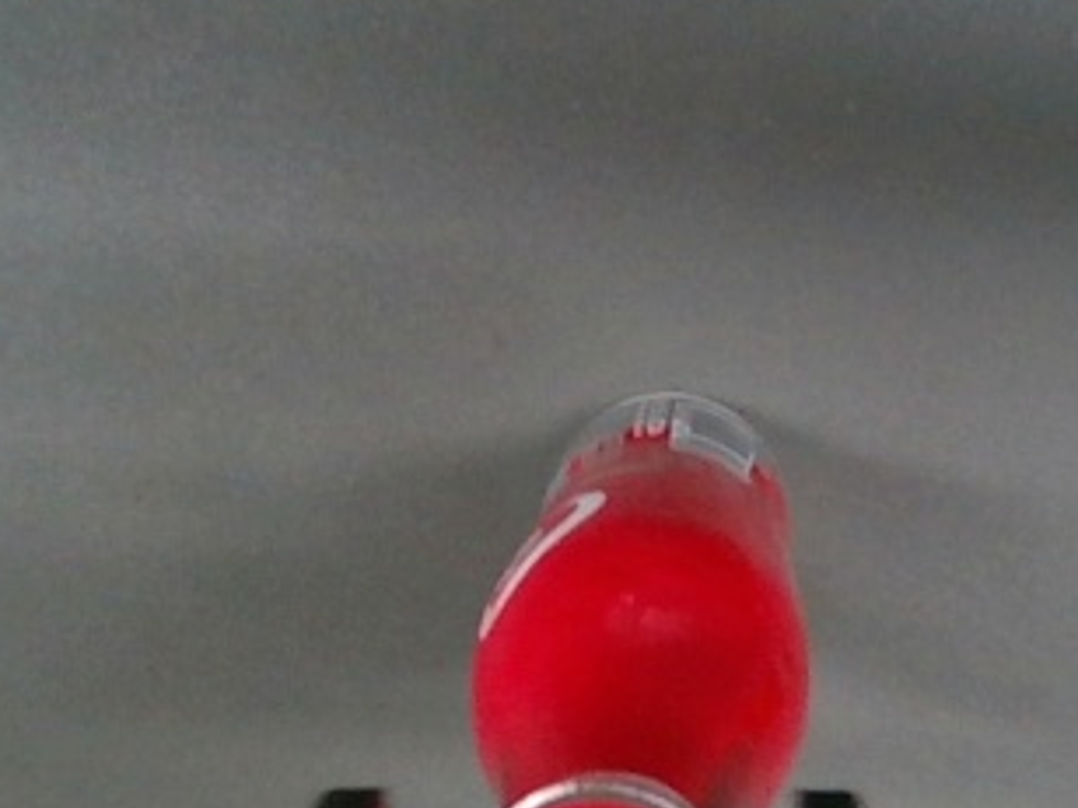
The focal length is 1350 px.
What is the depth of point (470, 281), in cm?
29.9
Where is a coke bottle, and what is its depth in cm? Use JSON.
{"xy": [645, 673], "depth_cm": 17.5}
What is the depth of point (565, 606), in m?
0.18
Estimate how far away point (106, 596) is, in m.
0.31
